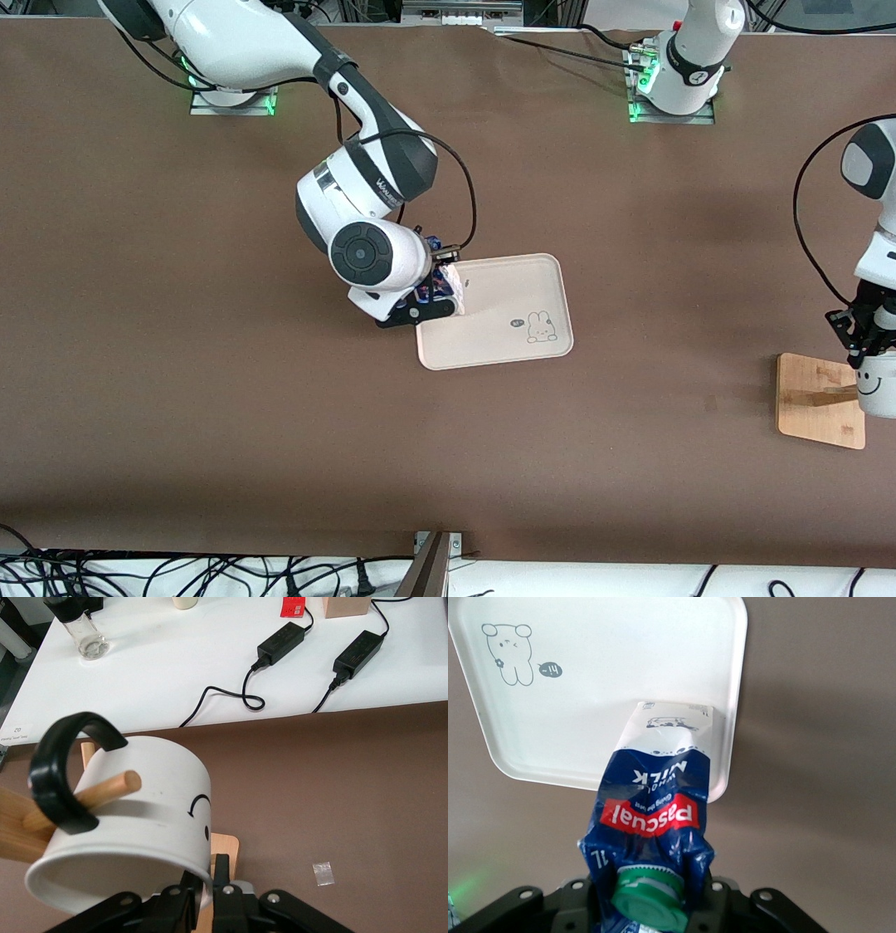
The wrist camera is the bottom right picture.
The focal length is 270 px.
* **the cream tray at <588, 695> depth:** 0.296 metres
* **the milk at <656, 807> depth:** 0.141 metres
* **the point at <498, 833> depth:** 0.432 metres
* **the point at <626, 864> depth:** 0.116 metres
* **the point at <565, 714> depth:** 0.311 metres
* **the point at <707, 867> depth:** 0.117 metres
